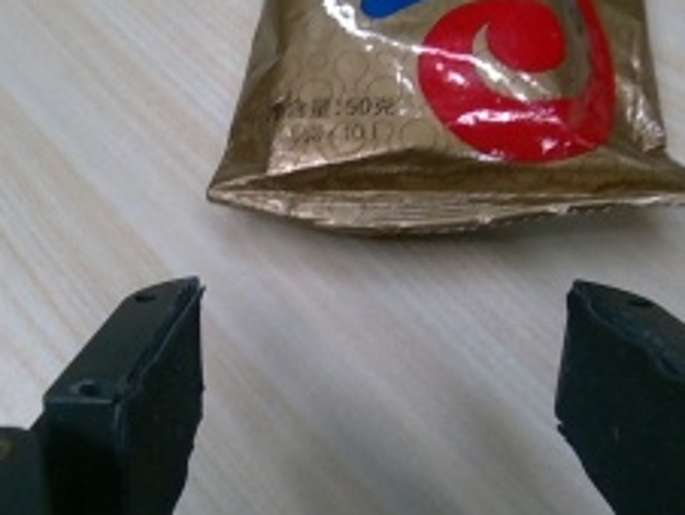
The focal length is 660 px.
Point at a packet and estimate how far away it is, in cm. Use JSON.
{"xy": [444, 113], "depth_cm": 12.9}
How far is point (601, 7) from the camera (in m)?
0.144
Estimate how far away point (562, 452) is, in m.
0.122
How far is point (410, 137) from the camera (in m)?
0.129
